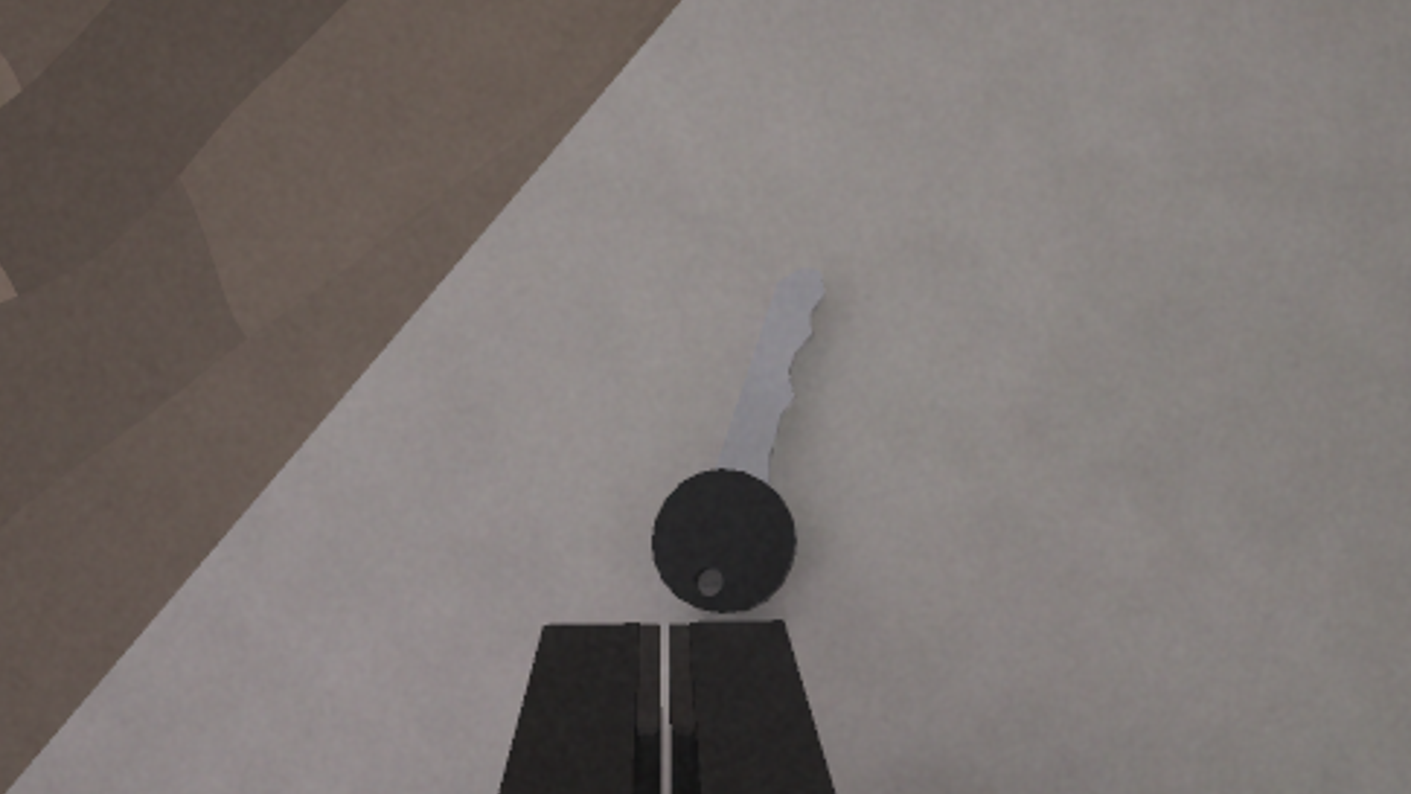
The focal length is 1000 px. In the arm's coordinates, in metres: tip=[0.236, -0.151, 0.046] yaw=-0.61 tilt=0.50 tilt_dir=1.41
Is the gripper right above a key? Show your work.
Key: at (740, 492)
Spot straight below the gripper: (706, 701)
Error right in the image: about 0.006 m
Error up in the image: about 0.028 m
Image right, in the arm's axes = (cos(yaw), sin(yaw)) = (cos(-0.61), sin(-0.61)) = (0.820, -0.573)
Image up, in the arm's axes = (-sin(yaw), cos(yaw)) = (0.573, 0.820)
Move = error right * image right + error up * image up = 0.006 * (0.820, -0.573) + 0.028 * (0.573, 0.820) = (0.021, 0.020) m
Target = tip + move = (0.236, -0.151) + (0.021, 0.020) = (0.257, -0.131) m
Distance to move = sqrt(0.021^2 + 0.020^2) = 0.029 m
Lined up (within 0.02 m)? 0.029 >= 0.02, so no
